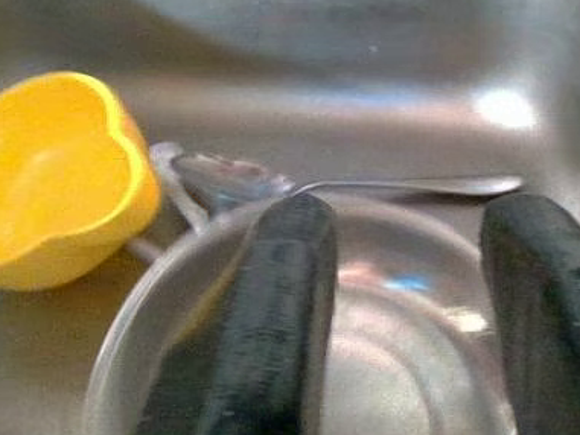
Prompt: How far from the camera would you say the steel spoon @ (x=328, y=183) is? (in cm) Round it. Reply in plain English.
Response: In camera coordinates, the steel spoon @ (x=328, y=183) has a depth of 32 cm.

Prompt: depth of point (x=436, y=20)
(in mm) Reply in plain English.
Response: The depth of point (x=436, y=20) is 295 mm.

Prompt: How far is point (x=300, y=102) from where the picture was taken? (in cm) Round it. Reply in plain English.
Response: Measured from the camera, point (x=300, y=102) is 34 cm away.

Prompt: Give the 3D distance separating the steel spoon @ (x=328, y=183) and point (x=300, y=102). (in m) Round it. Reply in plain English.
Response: From the steel spoon @ (x=328, y=183) to point (x=300, y=102) it is 0.05 m.

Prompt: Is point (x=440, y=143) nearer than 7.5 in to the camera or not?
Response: no

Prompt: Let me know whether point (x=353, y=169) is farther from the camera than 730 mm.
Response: no

